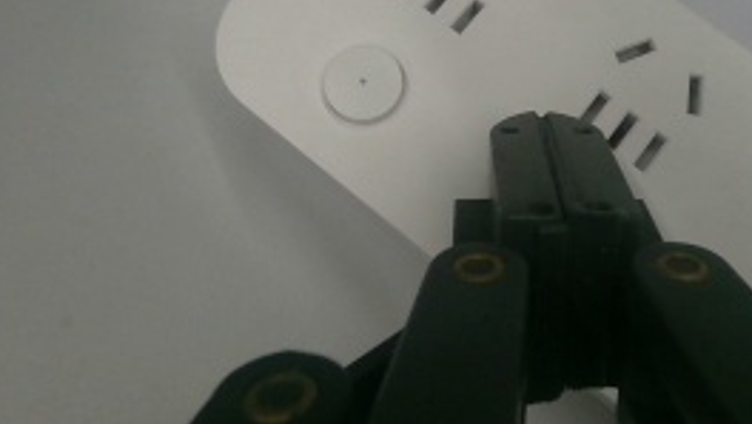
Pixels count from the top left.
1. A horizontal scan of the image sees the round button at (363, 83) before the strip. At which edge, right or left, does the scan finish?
right
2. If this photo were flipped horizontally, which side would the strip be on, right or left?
left
